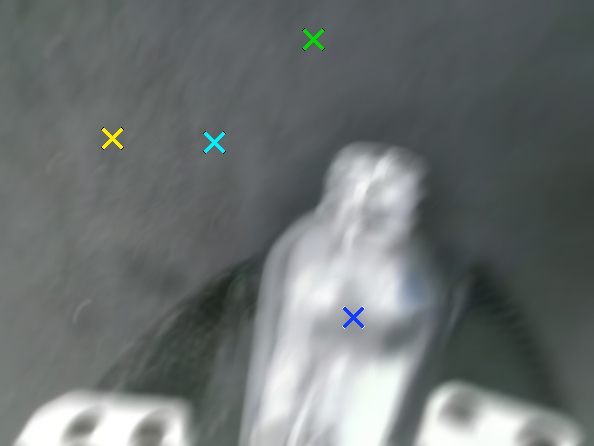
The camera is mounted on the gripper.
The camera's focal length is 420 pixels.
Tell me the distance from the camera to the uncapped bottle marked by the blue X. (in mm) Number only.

106

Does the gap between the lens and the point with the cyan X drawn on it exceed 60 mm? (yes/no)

Yes.

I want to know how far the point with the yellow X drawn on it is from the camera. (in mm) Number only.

107

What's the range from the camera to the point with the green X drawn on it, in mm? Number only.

93

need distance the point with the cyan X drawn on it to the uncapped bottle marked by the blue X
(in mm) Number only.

56

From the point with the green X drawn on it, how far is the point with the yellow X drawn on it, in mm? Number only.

56

